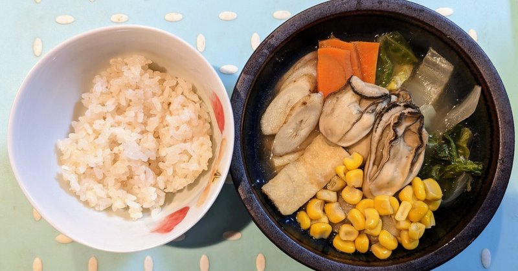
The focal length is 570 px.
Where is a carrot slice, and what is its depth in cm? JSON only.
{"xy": [332, 69], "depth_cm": 34.0}
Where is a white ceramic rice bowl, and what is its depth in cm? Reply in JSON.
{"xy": [64, 107], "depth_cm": 31.2}
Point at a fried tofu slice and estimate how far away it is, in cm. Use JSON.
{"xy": [304, 175], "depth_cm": 33.6}
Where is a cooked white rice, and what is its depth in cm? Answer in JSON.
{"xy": [135, 139], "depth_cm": 30.5}
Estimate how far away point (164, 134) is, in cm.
30.9
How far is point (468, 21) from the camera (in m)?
0.361
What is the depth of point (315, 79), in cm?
34.4
